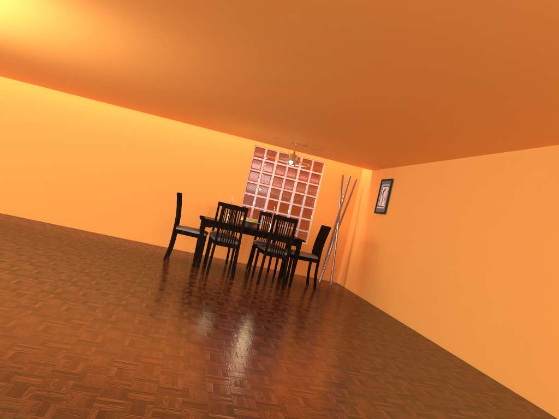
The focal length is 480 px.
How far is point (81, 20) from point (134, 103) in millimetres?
2780

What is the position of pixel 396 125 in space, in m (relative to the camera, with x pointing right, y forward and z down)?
(0.94, 3.88, -0.67)

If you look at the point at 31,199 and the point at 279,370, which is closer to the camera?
the point at 279,370

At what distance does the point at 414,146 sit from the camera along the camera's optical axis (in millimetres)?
4536

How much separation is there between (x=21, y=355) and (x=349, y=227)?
225 inches

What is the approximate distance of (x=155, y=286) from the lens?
4.01 m

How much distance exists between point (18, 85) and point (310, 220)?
439 cm

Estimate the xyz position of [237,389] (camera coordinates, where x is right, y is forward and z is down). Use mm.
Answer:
(-191, 2184, 812)

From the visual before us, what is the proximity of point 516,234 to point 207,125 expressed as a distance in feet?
12.8

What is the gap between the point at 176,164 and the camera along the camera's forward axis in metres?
6.83

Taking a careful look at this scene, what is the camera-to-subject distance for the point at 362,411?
2.27m

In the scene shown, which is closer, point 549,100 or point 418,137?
point 549,100

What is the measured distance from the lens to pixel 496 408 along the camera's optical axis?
9.12 ft

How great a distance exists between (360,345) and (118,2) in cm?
275

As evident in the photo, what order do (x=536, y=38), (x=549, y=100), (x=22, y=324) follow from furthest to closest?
(x=549, y=100), (x=22, y=324), (x=536, y=38)

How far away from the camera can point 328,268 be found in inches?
286

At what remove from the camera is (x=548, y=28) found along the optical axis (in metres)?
1.81

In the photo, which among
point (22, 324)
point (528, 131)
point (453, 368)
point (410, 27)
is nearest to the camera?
point (410, 27)

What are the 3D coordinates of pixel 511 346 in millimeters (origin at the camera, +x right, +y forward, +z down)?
(1615, 3366, 955)

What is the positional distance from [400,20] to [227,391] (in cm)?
176

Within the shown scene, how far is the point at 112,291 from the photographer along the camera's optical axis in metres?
3.51

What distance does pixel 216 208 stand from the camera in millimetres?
6946

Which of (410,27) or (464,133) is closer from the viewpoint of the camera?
(410,27)
